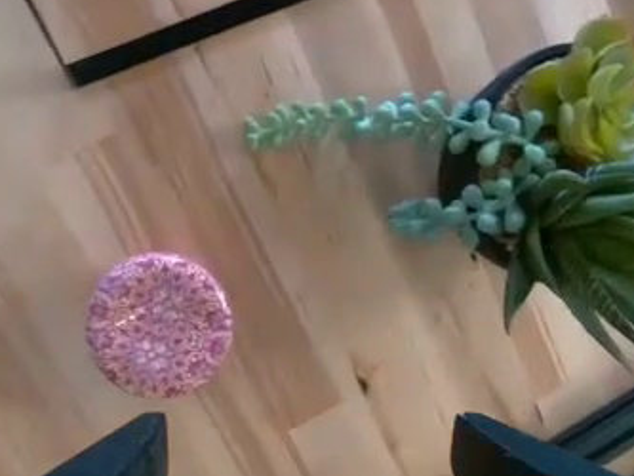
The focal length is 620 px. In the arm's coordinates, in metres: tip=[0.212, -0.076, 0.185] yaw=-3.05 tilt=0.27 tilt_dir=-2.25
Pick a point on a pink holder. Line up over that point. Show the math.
Pink holder: pixel (157, 326)
Where the gripper would land: (220, 309)
Gap right in the picture ~ -0.027 m
Gap up in the picture ~ -0.006 m
Picture right, in the arm's axes = (cos(yaw), sin(yaw)) = (cos(-3.05), sin(-3.05)) = (-0.996, -0.091)
Picture up, in the arm's axes = (-sin(yaw), cos(yaw)) = (0.091, -0.996)
Move = gap right * picture right + gap up * picture up = -0.027 * (-0.996, -0.091) + (-0.006) * (0.091, -0.996) = (0.026, 0.008) m
New position = tip + move = (0.212, -0.076) + (0.026, 0.008) = (0.238, -0.068) m
Distance to move = sqrt(0.026**2 + 0.008**2) = 0.027 m
Lined up before the move (within 0.02 m)? 0.027 >= 0.02, so no
